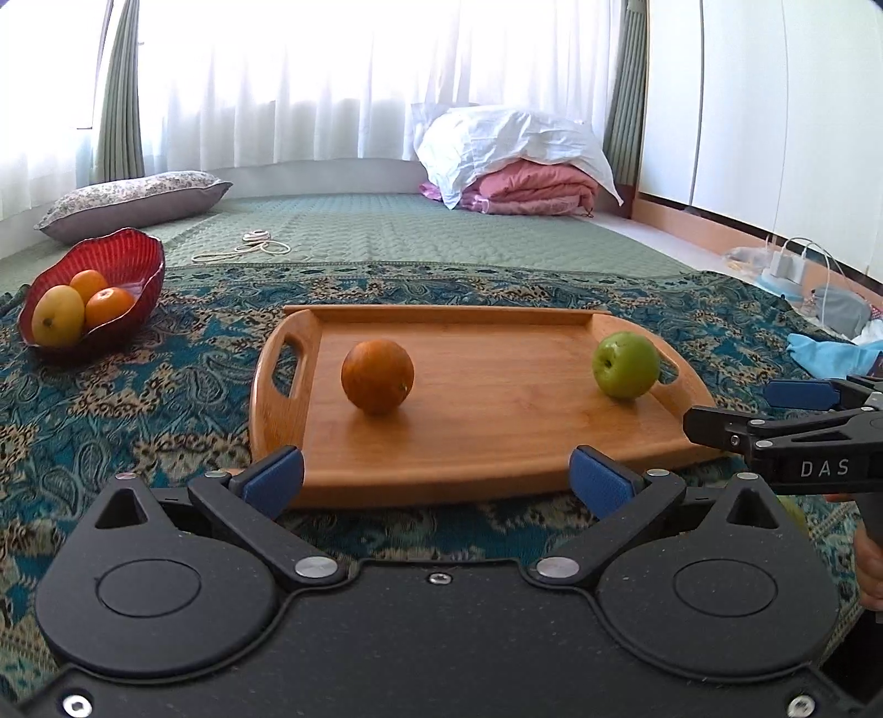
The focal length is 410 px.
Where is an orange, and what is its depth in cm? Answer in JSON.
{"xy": [377, 376], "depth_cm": 26.8}
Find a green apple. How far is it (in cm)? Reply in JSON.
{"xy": [625, 365], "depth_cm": 30.7}
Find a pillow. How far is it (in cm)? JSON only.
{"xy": [133, 201], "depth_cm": 93.4}
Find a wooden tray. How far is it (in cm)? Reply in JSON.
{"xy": [497, 442], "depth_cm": 27.5}
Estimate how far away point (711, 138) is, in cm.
109.4
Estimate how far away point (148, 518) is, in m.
0.063
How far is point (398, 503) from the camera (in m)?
0.216
